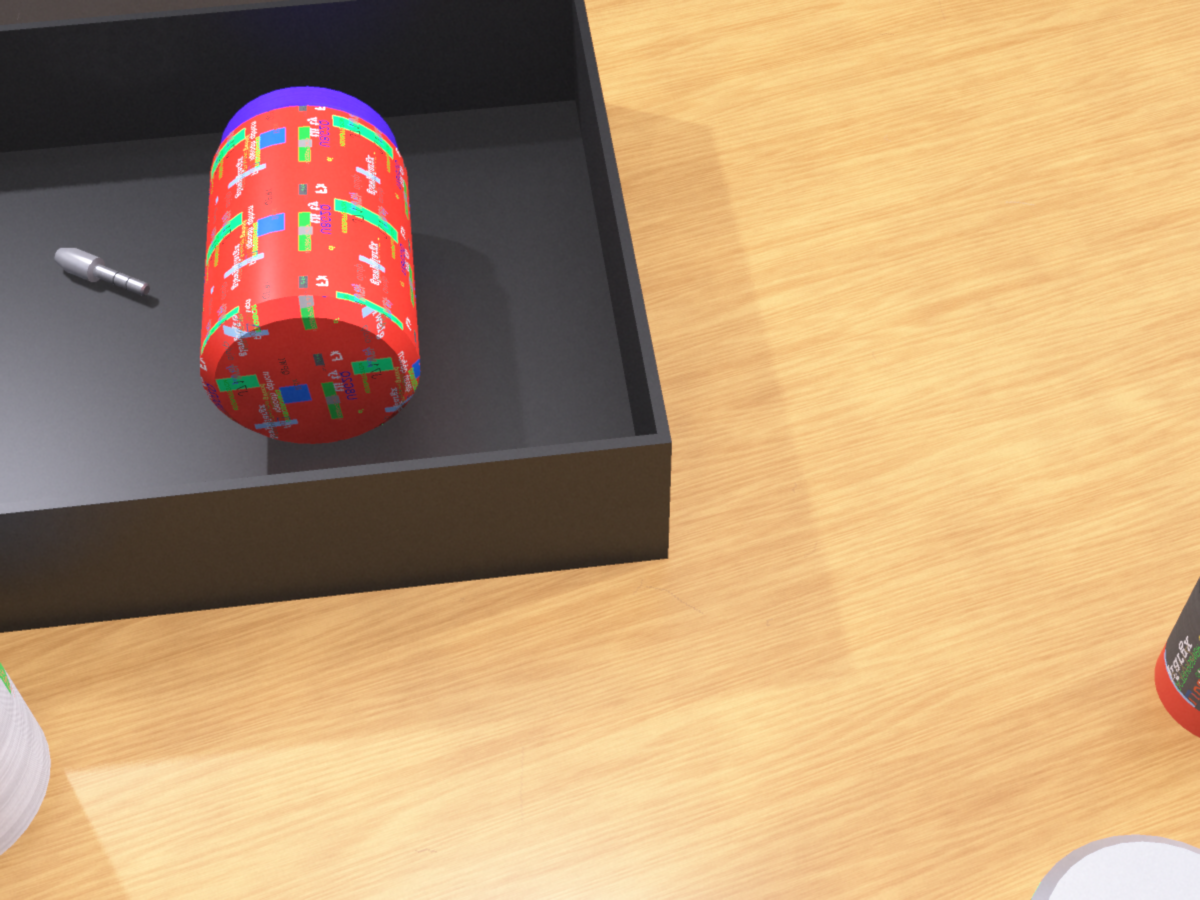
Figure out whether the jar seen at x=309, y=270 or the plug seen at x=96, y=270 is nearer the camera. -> the jar
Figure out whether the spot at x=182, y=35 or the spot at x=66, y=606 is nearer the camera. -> the spot at x=66, y=606
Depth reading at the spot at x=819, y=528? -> approx. 63.0 centimetres
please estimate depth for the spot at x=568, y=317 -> approx. 70.4 centimetres
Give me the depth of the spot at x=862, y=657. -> approx. 59.1 centimetres
